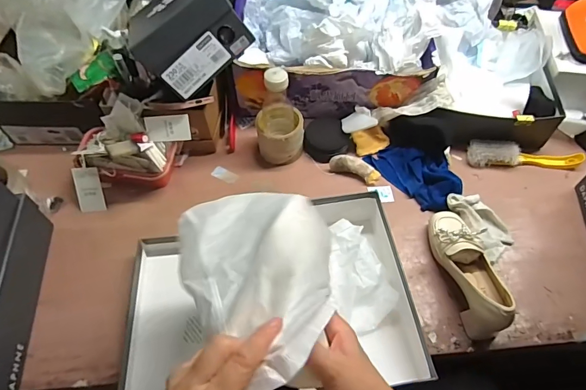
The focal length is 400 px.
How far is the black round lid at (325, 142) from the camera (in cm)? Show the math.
Endpoints: (303, 141), (351, 141)
Real size ≈ 9.6 cm
Size in the image = 351 - 303 = 48 px
Distance = focal length · real size / size in the image = 400 · 9.6 / 48 = 80.0 cm
